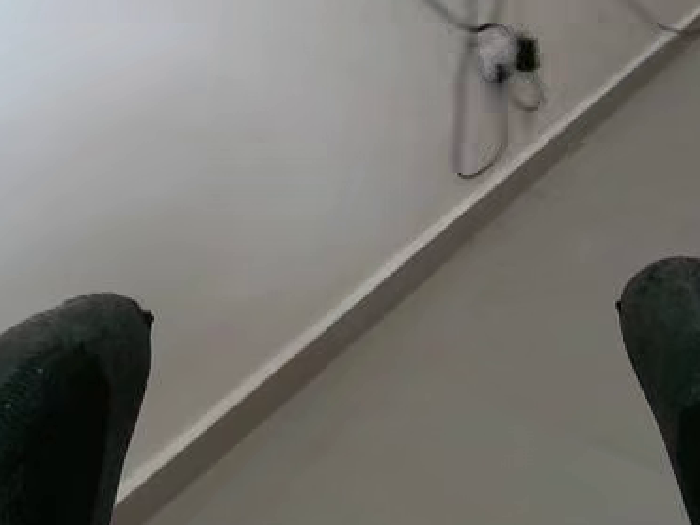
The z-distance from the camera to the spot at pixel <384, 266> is 132.0 cm.
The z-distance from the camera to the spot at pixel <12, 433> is 7.2 cm.
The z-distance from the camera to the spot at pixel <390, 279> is 132.7 cm.
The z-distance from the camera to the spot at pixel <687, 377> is 8.5 cm.
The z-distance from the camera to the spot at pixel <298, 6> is 101.6 cm.
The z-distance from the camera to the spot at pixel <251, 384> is 116.9 cm.
